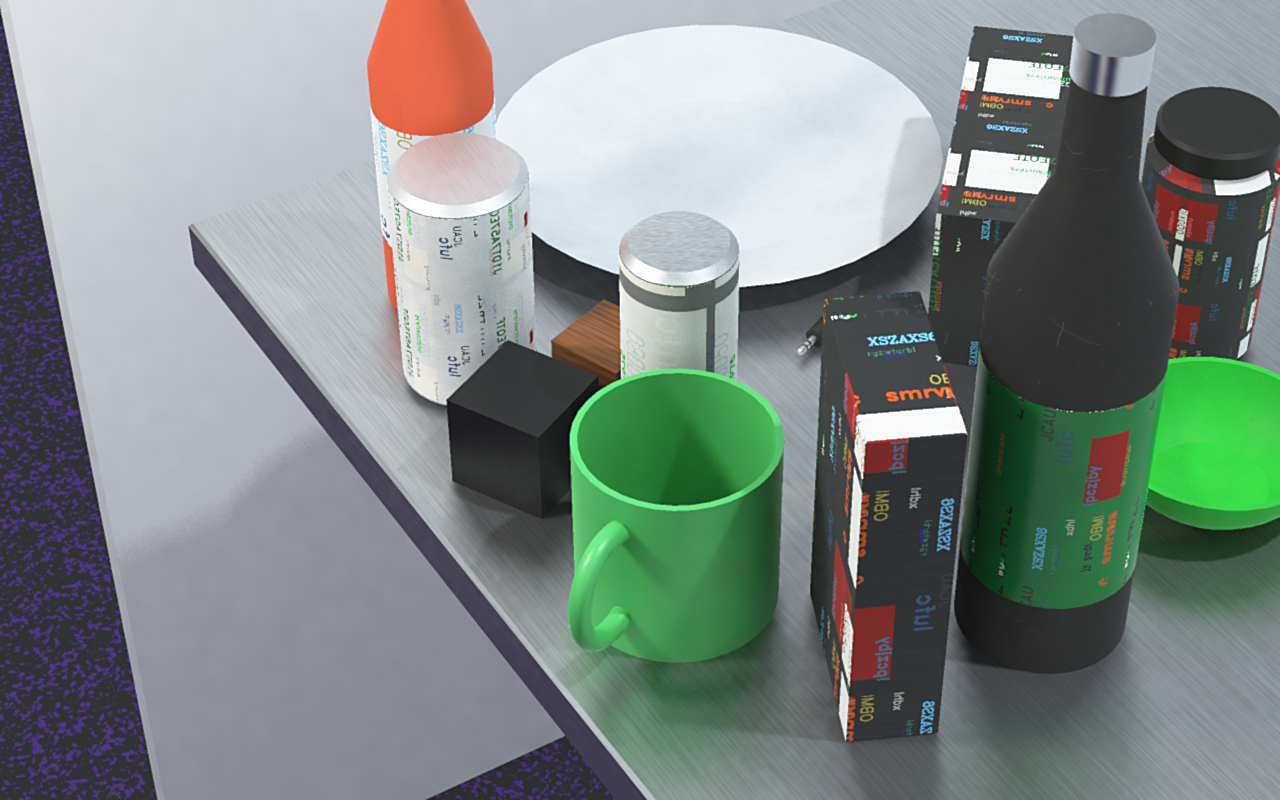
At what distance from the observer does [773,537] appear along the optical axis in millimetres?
1112

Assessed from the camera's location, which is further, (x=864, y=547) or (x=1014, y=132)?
(x=1014, y=132)

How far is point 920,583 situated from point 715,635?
0.121 m

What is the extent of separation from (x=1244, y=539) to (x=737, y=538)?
9.98 inches

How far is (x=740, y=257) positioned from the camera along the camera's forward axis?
1.331 metres

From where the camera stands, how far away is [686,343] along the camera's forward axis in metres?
1.137

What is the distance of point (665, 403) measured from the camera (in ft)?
3.751

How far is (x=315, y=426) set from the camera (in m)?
1.826

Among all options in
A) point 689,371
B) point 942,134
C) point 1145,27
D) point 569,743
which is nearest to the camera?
point 1145,27

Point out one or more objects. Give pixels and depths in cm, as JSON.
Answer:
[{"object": "can", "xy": [460, 257], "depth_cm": 118.9}, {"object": "bottle", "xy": [1070, 381], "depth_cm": 101.0}]

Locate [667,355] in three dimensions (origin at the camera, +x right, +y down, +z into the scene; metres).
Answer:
(0.012, -0.020, 1.142)

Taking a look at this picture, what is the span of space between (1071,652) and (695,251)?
23.8 centimetres

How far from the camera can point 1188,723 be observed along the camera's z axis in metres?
1.095

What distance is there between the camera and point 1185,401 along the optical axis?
1.226m

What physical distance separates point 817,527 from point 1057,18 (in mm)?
517

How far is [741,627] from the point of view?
1.123 meters

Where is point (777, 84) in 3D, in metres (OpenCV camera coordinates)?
(0.077, -0.177, 1.449)

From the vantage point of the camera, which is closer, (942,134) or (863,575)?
(863,575)
